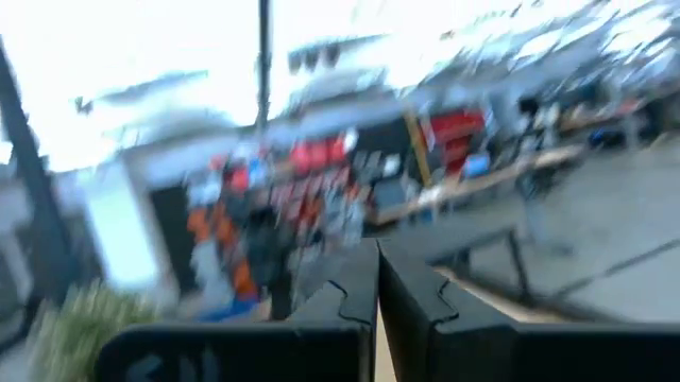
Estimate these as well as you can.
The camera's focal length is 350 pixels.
Prompt: Tell me the distance between the spot at pixel (x=202, y=226) and the spot at pixel (x=441, y=35). Answer in m. Return JSON.
Response: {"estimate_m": 3.47}

Prompt: Measure how much further back the spot at pixel (x=662, y=92) is relative to the spot at pixel (x=495, y=250). Answer in m. Return JSON.
Response: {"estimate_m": 1.50}

Prompt: Work out how far the spot at pixel (x=147, y=29) is from the camera's viewpoint. Answer in m. Return JSON.
Response: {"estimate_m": 3.18}

Prompt: How far into the scene is the spot at pixel (x=217, y=98), counting from the camera? Answer in m. Return JSON.
Response: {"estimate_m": 3.51}

